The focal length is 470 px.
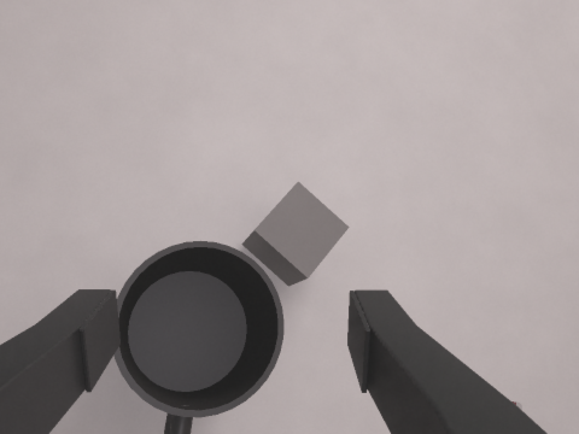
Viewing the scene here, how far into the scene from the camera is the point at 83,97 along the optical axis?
31.6 centimetres

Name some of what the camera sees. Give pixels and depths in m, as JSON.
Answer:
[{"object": "block", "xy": [296, 235], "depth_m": 0.286}, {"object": "mug", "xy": [198, 330], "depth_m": 0.294}]

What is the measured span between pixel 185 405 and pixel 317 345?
12.1cm

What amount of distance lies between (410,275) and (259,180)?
13.2 cm

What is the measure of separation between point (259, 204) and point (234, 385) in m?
0.13

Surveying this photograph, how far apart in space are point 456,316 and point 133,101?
0.926 feet

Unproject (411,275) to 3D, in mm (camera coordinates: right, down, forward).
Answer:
(91, 43, 350)

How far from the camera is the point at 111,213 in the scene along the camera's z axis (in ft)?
0.99

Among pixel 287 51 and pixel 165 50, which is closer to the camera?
pixel 165 50

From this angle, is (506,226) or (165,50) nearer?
(165,50)

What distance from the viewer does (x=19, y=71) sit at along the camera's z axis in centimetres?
30.9

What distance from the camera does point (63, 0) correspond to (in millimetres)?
330

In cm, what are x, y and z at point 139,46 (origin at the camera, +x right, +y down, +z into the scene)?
(-11.0, -12.5, 33.7)

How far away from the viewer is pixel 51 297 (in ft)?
0.92

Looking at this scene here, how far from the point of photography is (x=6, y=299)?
27.3 centimetres

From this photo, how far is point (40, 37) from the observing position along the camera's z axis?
0.32 m

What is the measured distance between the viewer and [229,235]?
0.32m
